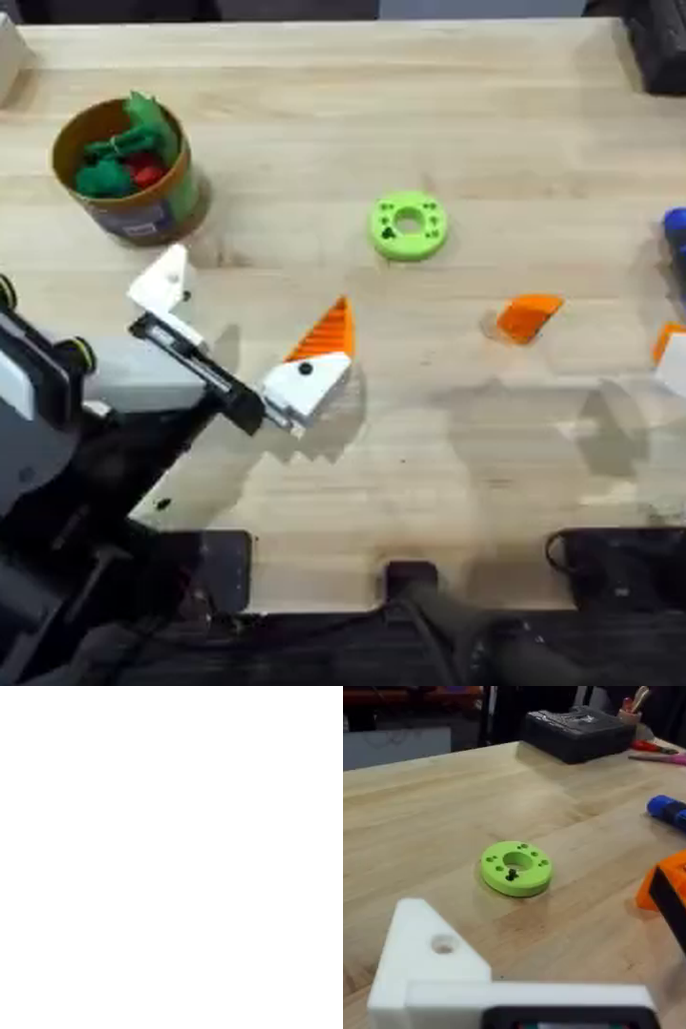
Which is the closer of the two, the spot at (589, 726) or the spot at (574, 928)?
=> The spot at (574, 928) is closer.
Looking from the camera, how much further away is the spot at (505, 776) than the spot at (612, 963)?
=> Something like 301 millimeters.
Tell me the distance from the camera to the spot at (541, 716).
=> Close to 774 millimeters.
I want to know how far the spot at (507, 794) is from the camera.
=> About 601 millimeters from the camera.
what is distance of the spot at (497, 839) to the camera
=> Approximately 491 millimeters.
